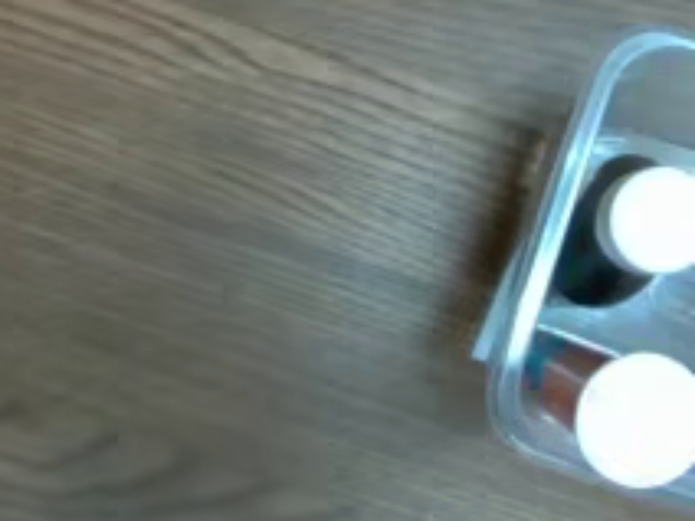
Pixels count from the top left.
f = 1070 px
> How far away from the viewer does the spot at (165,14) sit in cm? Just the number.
40.7
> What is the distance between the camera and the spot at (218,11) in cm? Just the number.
40.8
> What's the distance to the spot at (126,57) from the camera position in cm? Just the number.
40.7
